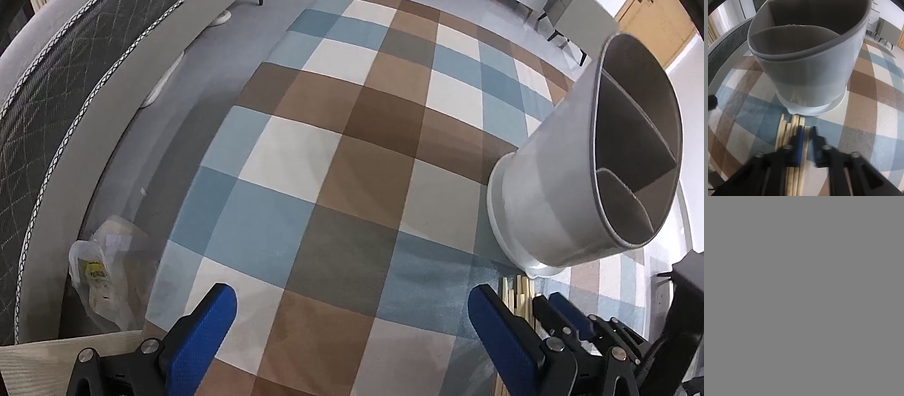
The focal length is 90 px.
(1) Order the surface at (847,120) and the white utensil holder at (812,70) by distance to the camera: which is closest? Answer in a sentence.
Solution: The white utensil holder at (812,70) is closer to the camera.
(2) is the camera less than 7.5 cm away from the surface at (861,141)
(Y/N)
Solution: N.
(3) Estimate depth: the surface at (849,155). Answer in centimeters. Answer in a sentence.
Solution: Its depth is about 6.9 cm.
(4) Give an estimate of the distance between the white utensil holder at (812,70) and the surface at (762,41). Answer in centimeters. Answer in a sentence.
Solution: The distance is about 5.6 cm.
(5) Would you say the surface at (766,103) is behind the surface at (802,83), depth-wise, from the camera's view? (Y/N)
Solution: Y.
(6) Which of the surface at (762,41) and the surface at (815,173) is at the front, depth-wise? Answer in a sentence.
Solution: The surface at (762,41) is closer to the camera.
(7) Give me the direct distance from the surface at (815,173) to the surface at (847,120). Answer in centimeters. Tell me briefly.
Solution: Around 9.2 cm.
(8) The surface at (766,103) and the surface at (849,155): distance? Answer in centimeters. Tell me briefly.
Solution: ~14.7 cm
